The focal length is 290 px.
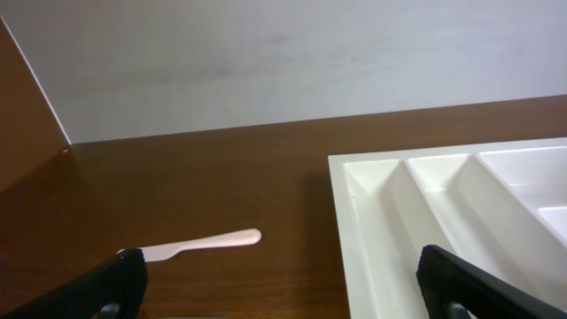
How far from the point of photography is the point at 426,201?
0.937ft

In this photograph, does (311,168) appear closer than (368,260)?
No

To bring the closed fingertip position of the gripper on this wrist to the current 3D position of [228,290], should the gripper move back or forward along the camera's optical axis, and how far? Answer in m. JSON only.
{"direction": "forward", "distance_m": 0.181}

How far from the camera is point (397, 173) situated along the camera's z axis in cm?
35.3

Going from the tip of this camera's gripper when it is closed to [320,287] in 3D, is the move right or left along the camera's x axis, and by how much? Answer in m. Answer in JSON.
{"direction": "right", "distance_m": 0.034}

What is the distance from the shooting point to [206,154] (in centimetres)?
52.4

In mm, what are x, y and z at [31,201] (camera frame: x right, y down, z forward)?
(-407, 66, 457)

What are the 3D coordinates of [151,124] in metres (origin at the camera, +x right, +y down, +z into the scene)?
(-0.285, -0.077, 0.616)

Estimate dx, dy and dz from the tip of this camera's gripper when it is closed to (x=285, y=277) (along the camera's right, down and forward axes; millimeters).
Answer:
(2, 82, 187)

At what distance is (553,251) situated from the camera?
0.227 metres

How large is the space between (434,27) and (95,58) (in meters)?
0.643

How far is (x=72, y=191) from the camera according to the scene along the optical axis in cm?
46.6

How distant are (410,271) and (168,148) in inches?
18.68

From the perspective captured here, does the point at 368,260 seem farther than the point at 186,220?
No

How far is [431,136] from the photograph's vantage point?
486 millimetres

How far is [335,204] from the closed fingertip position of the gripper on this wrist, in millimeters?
204

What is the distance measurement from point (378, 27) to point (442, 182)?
0.313 meters

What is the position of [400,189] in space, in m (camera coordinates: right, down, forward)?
(0.139, 0.035, 0.344)

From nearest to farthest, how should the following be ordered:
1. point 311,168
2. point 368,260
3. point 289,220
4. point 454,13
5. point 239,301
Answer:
1. point 239,301
2. point 368,260
3. point 289,220
4. point 311,168
5. point 454,13

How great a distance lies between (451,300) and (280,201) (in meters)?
0.309

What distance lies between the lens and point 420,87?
22.42 inches

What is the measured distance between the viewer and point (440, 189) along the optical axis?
36.0 centimetres

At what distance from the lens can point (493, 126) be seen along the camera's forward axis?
1.609 ft

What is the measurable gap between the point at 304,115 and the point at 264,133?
9.4cm

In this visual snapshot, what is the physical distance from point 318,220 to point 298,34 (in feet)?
1.157

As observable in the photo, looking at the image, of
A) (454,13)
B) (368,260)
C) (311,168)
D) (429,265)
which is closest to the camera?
(429,265)
